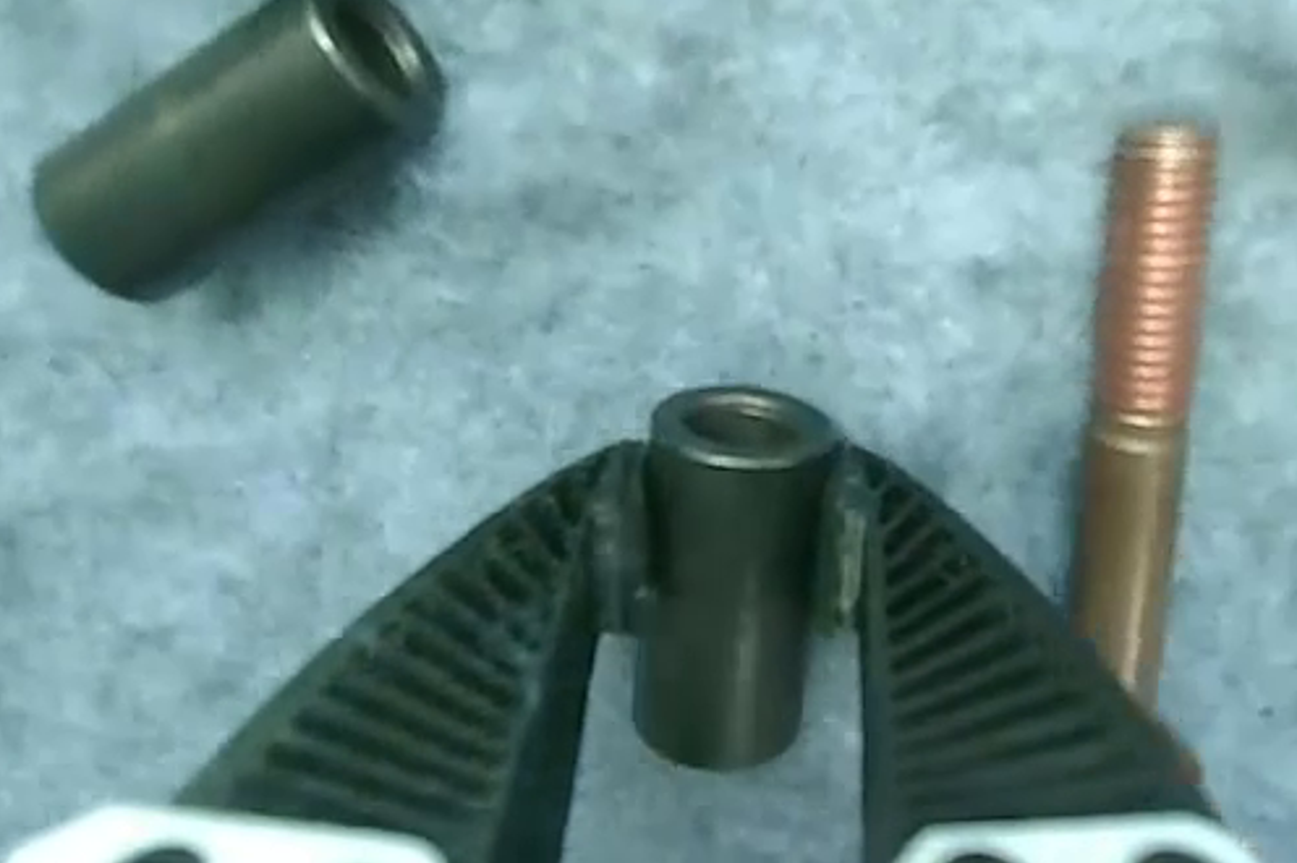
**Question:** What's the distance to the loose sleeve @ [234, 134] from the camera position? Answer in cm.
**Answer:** 10.2

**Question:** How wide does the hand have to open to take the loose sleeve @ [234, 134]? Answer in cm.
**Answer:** 1.4

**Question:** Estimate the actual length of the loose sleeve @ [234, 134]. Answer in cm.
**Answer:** 3.7

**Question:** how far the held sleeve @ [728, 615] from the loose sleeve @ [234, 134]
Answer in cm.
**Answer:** 6.2

